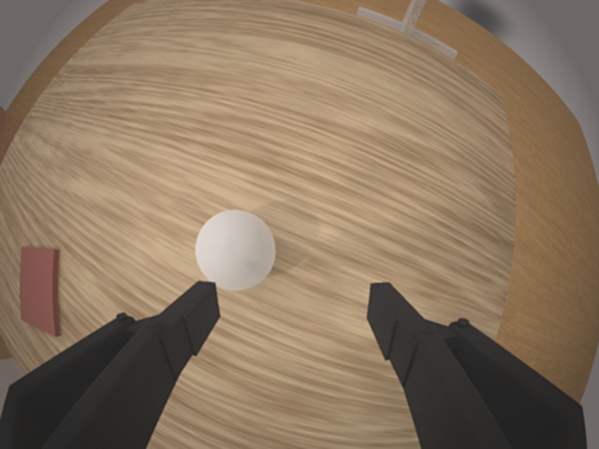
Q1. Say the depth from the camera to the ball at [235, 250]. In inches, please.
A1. 5.2 in, roughly.

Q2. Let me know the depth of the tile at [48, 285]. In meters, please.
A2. Looks like 0.151 m.

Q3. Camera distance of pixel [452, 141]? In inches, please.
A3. Roughly 9.2 in from the viewpoint.

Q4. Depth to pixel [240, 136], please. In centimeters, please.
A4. The camera is 21.3 cm from pixel [240, 136].

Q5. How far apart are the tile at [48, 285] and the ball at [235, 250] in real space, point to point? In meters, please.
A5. roughly 0.262 m

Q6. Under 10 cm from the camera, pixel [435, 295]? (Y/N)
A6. N.

